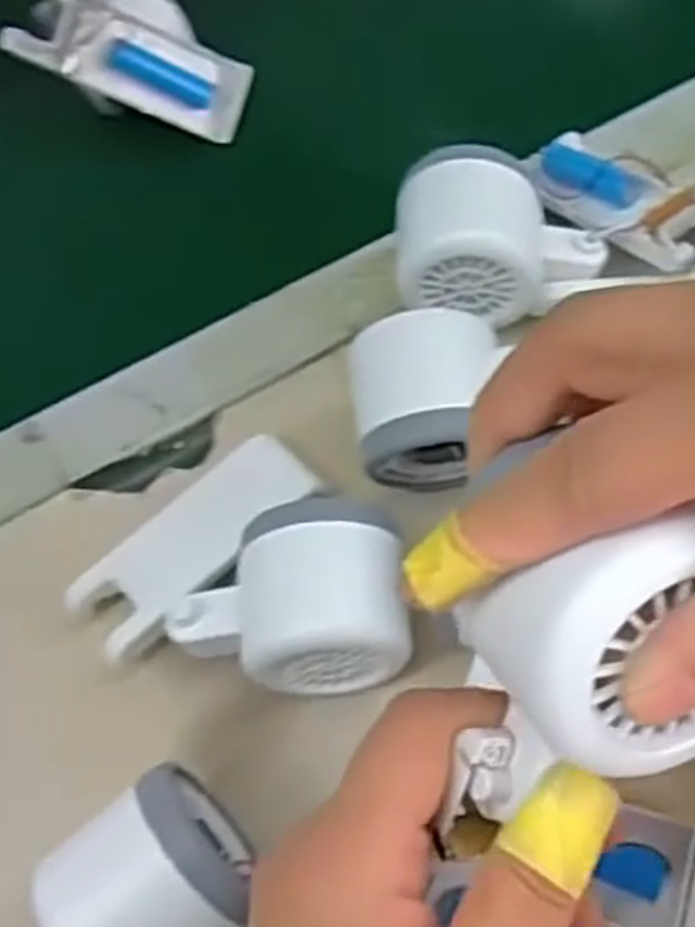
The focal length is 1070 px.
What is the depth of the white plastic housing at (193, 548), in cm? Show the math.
Opposite edges: (104, 651), (318, 475)
Actual size: about 10.8 cm
Size in pixels = sqrt((318 - 104)^2 + (651 - 475)^2) = 277 px
Distance from the camera = focal length * actual size / size in pixels = 1070 * 10.8 / 277 = 41.7 cm
